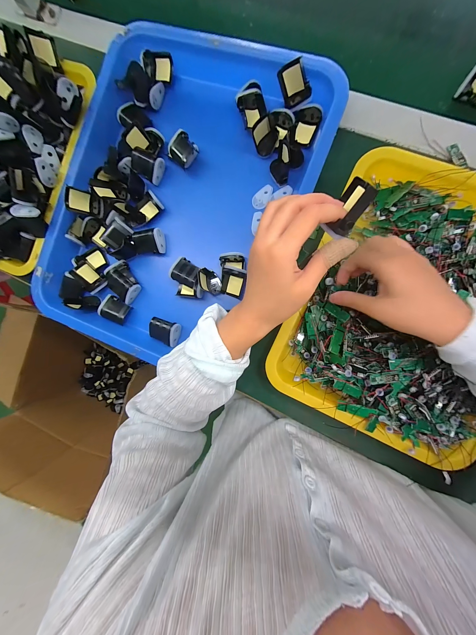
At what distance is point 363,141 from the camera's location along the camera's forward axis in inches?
11.63

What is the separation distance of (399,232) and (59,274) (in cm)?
48.4

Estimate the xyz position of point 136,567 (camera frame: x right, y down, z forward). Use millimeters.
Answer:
(-70, 171, 147)

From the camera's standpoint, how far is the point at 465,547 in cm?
17.5

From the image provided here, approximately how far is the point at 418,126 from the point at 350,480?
0.44m

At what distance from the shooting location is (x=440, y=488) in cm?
27.2

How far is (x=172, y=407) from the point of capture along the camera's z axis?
23.7 cm

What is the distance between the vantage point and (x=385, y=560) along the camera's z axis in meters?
0.17

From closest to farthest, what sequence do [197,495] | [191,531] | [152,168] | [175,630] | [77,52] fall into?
[175,630]
[191,531]
[197,495]
[152,168]
[77,52]

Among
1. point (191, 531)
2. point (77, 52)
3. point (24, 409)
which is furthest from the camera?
point (24, 409)

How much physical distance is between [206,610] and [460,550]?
202mm

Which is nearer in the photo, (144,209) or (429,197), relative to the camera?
(429,197)

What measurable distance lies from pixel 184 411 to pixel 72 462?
80.0cm

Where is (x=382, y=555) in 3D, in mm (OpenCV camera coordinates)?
(113, 187, 168)

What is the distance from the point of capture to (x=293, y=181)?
29.8 centimetres

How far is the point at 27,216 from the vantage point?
11.41 inches

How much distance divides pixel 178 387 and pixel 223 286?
0.15 metres

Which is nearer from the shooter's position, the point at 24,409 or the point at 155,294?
the point at 155,294

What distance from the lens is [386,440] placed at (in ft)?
0.83

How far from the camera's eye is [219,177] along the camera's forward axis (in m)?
0.34

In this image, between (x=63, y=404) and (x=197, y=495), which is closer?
(x=197, y=495)

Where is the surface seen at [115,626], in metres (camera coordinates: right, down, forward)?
(-0.070, 0.178, 0.124)

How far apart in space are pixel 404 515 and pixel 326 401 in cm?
11.4
